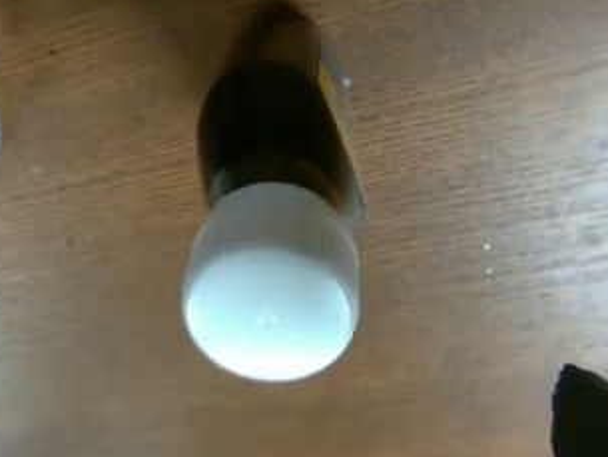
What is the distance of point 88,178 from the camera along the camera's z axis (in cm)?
22.0

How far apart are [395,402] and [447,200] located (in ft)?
0.305

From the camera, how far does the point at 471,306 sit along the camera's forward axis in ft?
0.806

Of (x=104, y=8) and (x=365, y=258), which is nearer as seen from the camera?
(x=104, y=8)

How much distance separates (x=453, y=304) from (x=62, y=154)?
0.149 meters

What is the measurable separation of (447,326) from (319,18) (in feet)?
0.407

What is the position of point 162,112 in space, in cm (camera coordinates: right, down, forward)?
(-4.7, -3.8, 20.7)

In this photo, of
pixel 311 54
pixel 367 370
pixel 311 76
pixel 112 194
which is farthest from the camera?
pixel 367 370

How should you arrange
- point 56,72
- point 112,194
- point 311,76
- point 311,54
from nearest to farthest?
point 311,76 < point 311,54 < point 56,72 < point 112,194

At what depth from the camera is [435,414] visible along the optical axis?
0.274 metres

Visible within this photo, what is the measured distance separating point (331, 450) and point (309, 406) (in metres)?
0.027

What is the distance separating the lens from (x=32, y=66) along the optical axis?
19.9 centimetres

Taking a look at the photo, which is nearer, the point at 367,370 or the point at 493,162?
the point at 493,162

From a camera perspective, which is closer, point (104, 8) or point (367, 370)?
point (104, 8)

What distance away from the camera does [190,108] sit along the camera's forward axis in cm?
20.6

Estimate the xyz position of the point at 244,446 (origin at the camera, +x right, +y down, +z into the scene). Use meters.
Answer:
(-0.027, 0.094, 0.288)

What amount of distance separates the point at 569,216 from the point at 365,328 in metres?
0.081

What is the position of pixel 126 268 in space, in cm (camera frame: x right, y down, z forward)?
(-6.7, 1.5, 24.0)

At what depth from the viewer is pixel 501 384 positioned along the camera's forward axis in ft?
0.869

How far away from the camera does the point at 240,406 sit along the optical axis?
0.902 feet

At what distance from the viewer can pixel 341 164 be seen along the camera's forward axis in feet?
0.442

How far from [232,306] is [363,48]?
116mm

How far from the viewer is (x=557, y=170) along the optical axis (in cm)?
21.7
